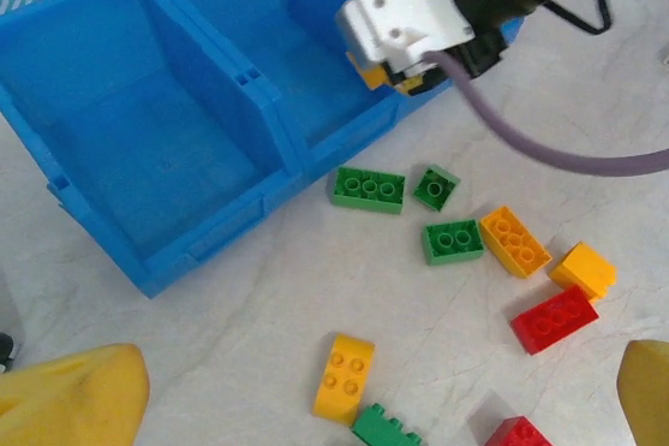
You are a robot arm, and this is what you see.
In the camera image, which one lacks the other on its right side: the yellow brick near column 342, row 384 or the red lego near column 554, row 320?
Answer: the red lego
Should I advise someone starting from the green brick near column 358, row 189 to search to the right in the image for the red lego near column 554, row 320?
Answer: yes
